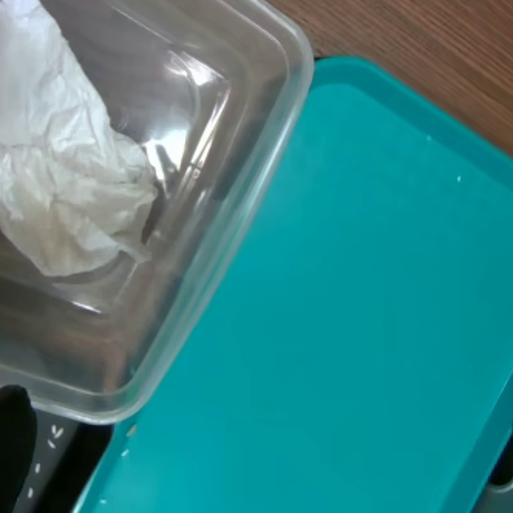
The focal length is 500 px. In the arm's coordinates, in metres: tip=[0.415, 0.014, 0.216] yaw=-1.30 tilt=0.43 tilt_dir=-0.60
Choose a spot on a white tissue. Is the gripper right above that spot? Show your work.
White tissue: pixel (22, 144)
Where the gripper would land: (152, 228)
Gap right in the image ≈ -0.063 m
Gap up in the image ≈ 0.050 m
Image right, in the arm's axes = (cos(yaw), sin(yaw)) = (cos(-1.30), sin(-1.30)) = (0.267, -0.964)
Image up, in the arm's axes = (-sin(yaw), cos(yaw)) = (0.964, 0.267)
Move = gap right × image right + gap up × image up = -0.063 × (0.267, -0.964) + 0.050 × (0.964, 0.267) = (0.031, 0.074) m
New position = tip + move = (0.415, 0.014) + (0.031, 0.074) = (0.446, 0.088) m
Length of the move = √(0.031² + 0.074²) = 0.080 m
Lined up (within 0.02 m)? 0.080 ≥ 0.02, so no
